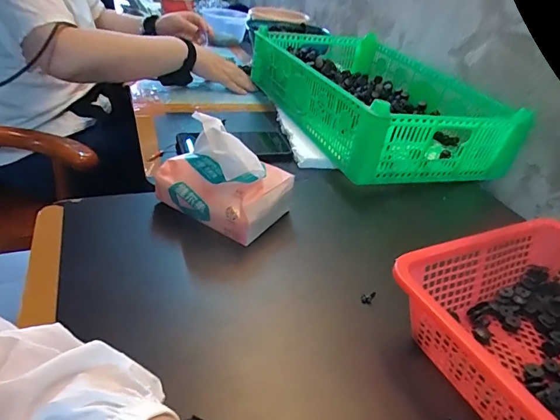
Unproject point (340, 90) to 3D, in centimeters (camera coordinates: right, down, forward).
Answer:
(8.5, -16.7, 57.3)

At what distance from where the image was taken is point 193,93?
0.856m

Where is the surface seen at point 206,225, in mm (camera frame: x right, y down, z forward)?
(-83, 17, 456)

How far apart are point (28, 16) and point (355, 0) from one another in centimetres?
77.9

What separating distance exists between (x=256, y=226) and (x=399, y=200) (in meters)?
0.233

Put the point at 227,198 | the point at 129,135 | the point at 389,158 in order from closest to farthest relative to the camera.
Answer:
1. the point at 227,198
2. the point at 389,158
3. the point at 129,135

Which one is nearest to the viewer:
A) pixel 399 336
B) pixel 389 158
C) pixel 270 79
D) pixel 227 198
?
pixel 399 336

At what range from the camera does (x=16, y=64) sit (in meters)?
0.718

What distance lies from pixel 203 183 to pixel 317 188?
7.19 inches

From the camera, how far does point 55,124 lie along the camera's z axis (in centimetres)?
87.2

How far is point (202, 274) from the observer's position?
1.442 feet

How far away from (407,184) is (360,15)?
2.153 ft

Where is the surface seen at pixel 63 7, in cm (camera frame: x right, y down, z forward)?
(-34.7, -32.4, 65.3)

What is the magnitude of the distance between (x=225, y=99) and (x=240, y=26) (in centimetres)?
47.5

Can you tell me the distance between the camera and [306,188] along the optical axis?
22.22 inches

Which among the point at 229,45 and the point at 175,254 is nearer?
the point at 175,254

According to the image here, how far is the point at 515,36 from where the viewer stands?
665 millimetres

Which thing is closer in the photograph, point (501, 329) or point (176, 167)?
point (501, 329)

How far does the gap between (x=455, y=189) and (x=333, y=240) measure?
0.785ft

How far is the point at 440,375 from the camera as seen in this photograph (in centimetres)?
33.8

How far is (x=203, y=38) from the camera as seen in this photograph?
1.051 m

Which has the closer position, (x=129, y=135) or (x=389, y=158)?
(x=389, y=158)

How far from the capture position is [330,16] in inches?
47.07
